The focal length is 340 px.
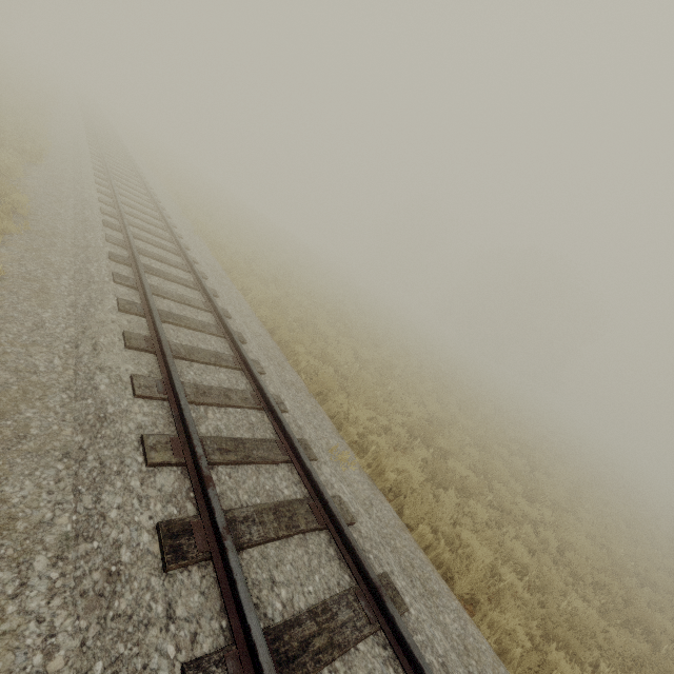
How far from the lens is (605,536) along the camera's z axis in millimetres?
11516

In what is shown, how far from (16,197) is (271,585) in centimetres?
867

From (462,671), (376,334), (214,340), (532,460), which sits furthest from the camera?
(376,334)

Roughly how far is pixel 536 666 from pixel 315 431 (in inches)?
182

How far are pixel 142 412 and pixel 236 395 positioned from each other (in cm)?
153

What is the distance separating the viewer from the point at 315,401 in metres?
7.47

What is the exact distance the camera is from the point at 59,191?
9.22 meters

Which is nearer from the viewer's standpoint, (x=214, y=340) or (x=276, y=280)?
(x=214, y=340)

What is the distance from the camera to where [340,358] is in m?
11.3

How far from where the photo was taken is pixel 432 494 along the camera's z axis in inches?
288

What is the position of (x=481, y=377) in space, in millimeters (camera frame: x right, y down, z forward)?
(13468, 3771, 31344)

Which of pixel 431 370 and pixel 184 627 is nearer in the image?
pixel 184 627

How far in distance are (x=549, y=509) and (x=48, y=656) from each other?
11.9m

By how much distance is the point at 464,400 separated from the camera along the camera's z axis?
56.0ft

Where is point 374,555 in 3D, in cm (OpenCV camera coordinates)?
(47, 277, 428)

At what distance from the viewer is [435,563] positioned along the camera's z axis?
223 inches

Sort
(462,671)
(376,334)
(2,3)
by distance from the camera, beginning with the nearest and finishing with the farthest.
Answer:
1. (462,671)
2. (376,334)
3. (2,3)

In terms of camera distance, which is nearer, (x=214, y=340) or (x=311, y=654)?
(x=311, y=654)

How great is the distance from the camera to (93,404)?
3.86 metres

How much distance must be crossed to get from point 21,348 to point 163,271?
14.4ft

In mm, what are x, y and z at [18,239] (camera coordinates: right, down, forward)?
(-5816, -1778, 6152)

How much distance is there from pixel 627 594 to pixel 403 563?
786 centimetres
